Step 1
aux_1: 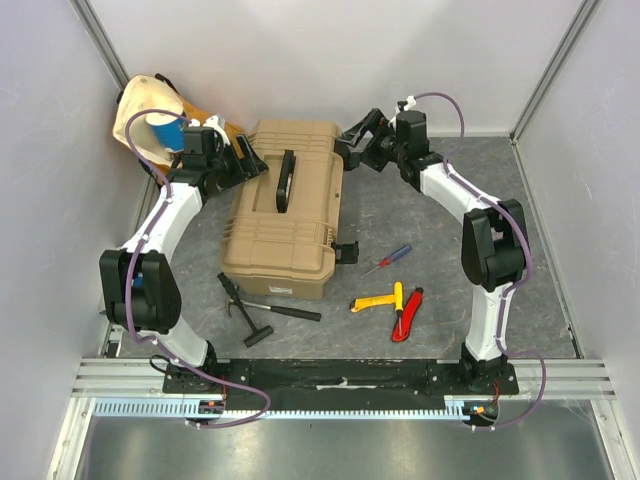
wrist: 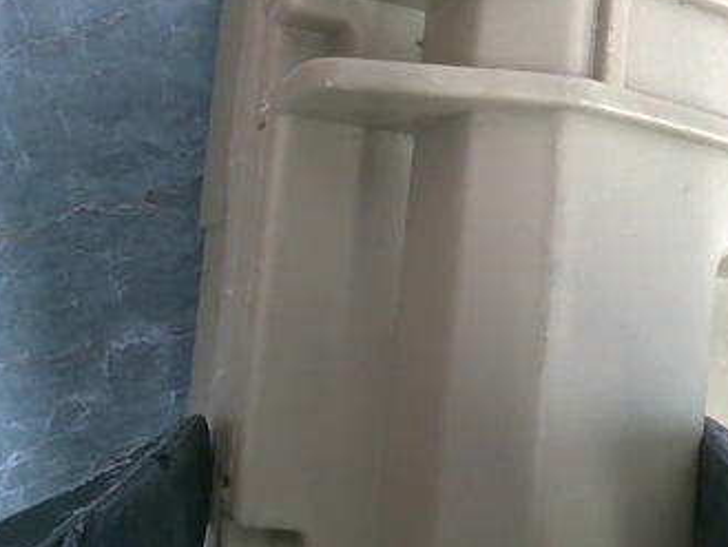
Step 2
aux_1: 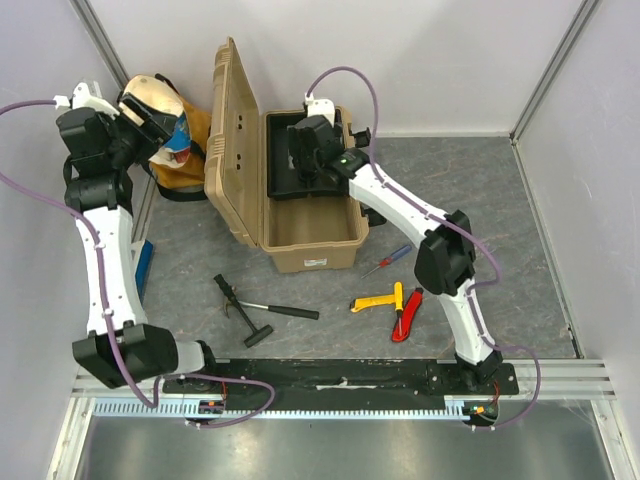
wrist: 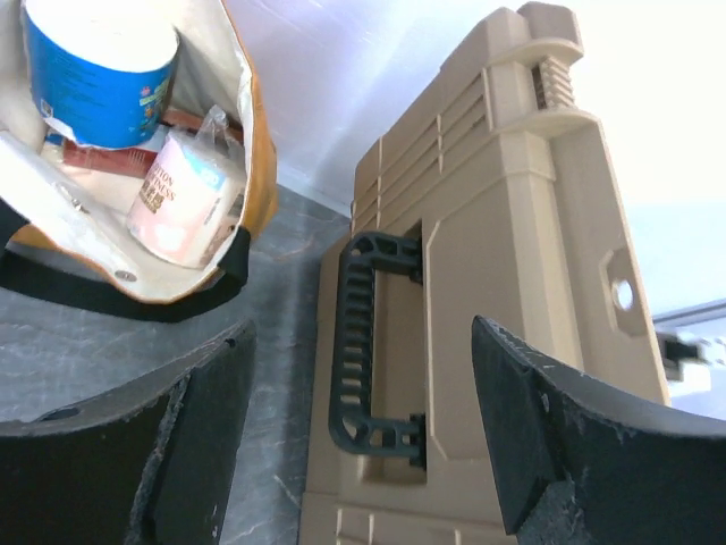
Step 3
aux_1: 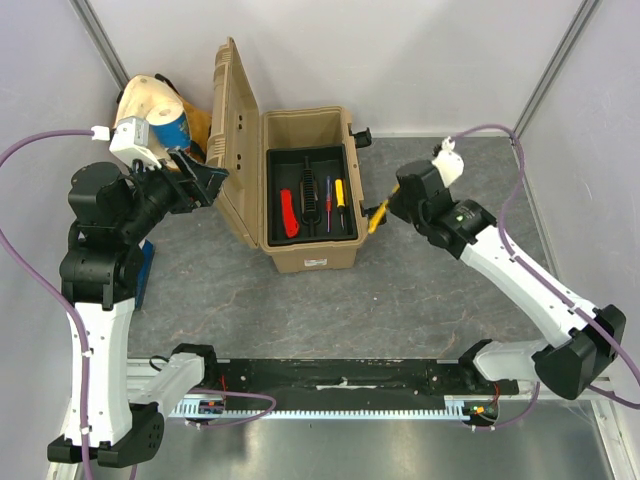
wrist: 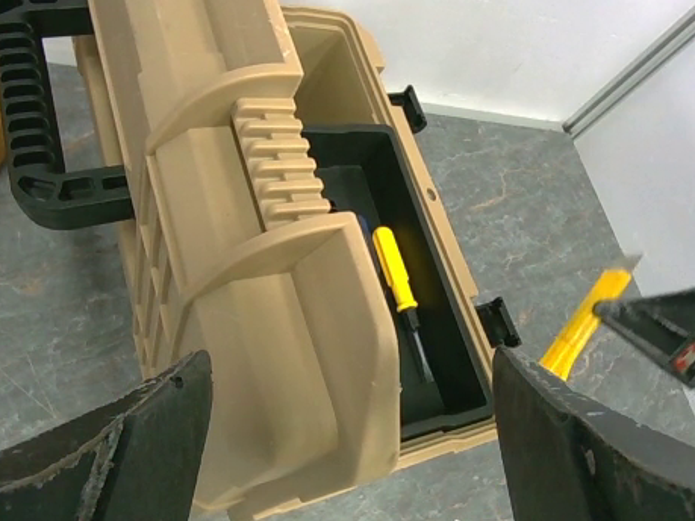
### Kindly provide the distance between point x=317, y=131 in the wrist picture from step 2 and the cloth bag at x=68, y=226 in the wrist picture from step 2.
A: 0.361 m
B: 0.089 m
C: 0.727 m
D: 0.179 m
A: 0.361 m

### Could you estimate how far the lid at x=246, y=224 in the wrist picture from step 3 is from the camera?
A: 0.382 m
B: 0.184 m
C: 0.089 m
B: 0.184 m

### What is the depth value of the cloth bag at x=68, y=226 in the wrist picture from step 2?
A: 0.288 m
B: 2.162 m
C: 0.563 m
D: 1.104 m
A: 0.288 m

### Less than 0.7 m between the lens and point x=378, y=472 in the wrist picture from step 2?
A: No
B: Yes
B: Yes

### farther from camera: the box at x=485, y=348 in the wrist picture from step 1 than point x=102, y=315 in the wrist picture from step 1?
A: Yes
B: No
B: No

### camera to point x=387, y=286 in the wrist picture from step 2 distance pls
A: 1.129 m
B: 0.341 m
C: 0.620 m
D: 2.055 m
B: 0.341 m

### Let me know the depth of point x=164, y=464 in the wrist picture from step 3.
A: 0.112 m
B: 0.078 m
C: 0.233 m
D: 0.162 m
A: 0.112 m

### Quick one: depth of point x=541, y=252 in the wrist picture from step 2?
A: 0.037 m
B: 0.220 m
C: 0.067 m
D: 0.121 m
B: 0.220 m

